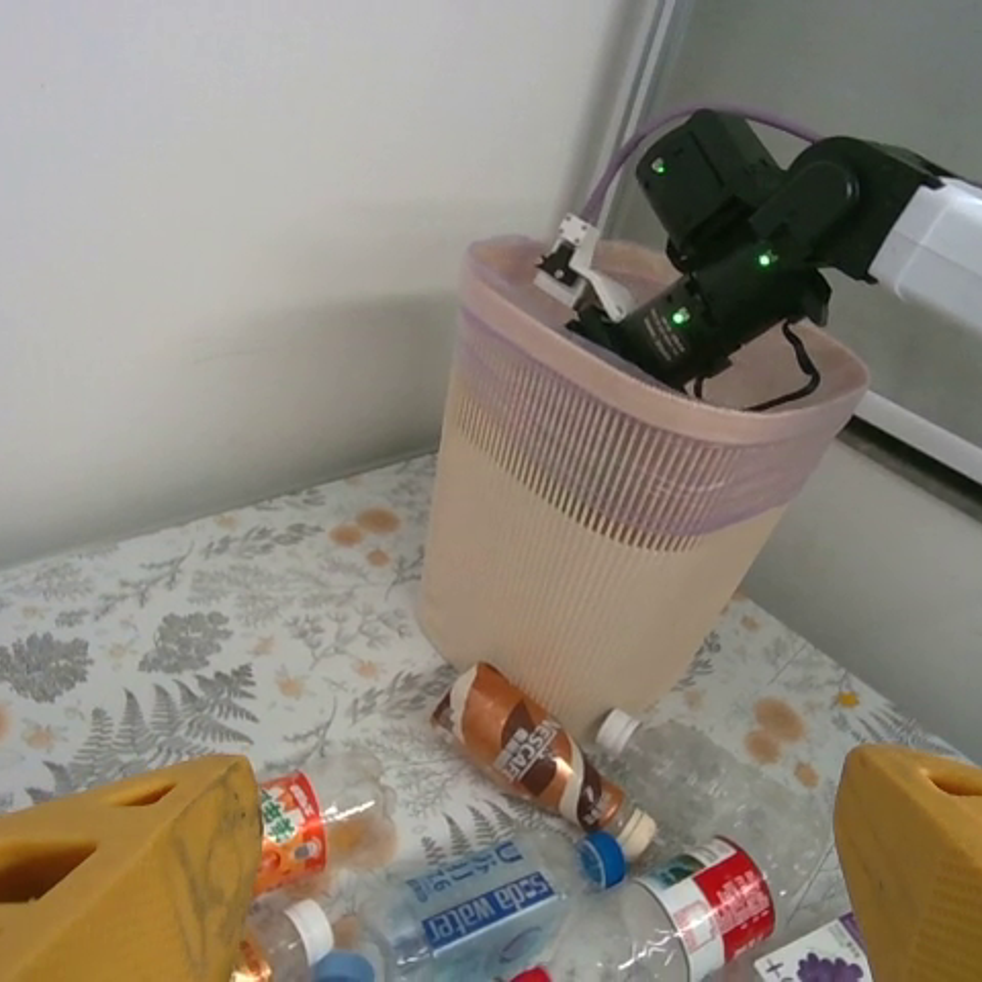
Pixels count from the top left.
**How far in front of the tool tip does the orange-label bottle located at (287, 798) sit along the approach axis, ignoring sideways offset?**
255 mm

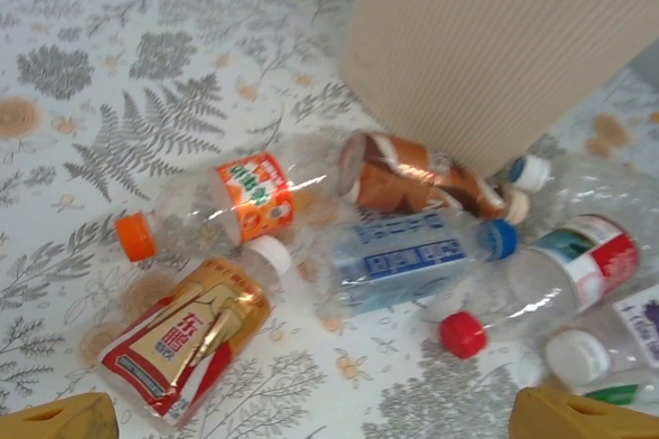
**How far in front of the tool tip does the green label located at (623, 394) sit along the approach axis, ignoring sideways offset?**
157 mm

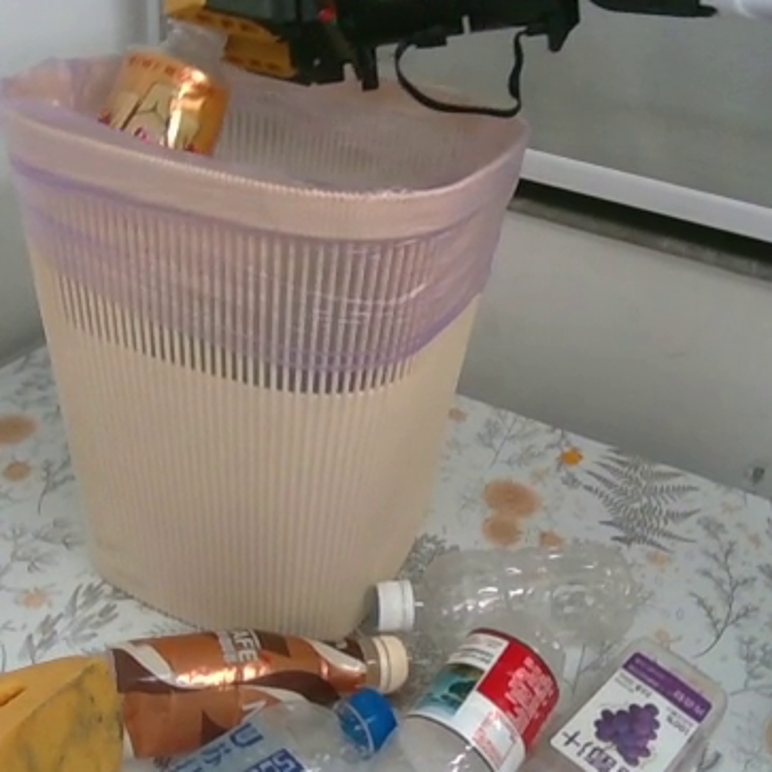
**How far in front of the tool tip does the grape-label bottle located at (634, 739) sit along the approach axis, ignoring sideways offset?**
253 mm

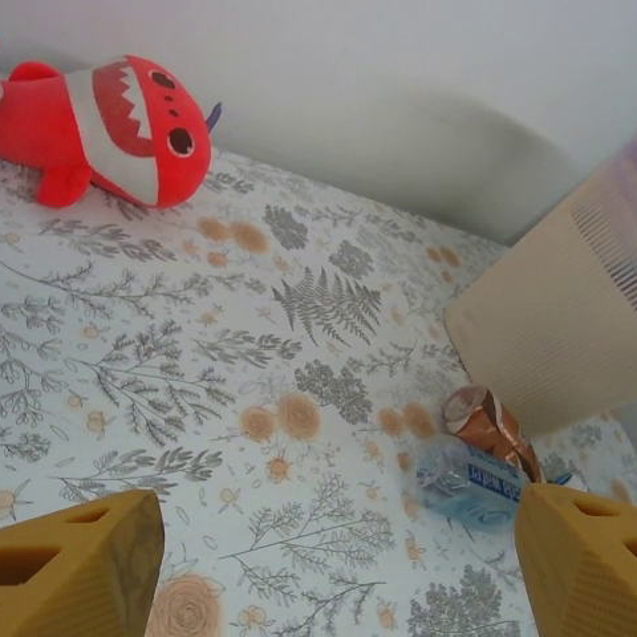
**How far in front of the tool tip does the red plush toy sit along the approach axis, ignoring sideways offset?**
342 mm

